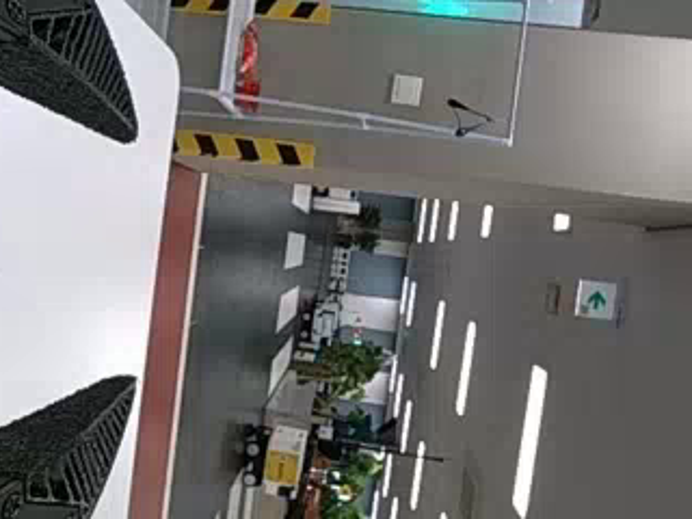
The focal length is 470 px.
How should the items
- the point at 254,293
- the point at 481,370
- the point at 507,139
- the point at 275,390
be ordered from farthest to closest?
the point at 275,390 → the point at 481,370 → the point at 254,293 → the point at 507,139

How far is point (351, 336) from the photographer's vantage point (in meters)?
12.27

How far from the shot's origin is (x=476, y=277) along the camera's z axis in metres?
6.58

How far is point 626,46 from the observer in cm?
200.3

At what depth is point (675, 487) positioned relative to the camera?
233.1 centimetres

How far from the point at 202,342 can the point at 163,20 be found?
2335mm

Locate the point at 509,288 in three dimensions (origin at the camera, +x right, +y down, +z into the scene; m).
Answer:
(1.758, 0.316, 5.159)

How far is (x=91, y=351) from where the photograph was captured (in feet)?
1.52

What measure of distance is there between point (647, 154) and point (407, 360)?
8987mm

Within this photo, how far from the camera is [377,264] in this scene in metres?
12.08

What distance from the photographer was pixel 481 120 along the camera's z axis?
2.00m

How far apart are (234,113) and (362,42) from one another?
63.9 centimetres

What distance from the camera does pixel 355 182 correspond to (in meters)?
2.46

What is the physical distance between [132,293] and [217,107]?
65.59 inches

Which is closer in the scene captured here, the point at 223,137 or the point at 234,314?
the point at 223,137

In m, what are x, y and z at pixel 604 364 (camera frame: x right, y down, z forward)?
(1.657, 0.675, 3.082)

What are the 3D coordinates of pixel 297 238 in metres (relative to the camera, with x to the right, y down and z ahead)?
(-0.790, -0.330, 7.503)

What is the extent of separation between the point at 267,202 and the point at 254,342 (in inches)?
63.19

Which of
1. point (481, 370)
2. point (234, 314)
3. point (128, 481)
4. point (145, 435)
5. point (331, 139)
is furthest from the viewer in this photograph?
point (481, 370)

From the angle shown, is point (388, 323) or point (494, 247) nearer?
point (494, 247)

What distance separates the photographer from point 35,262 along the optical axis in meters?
0.36

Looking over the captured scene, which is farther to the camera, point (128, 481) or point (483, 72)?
point (483, 72)

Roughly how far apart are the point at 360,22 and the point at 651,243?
205.9 cm
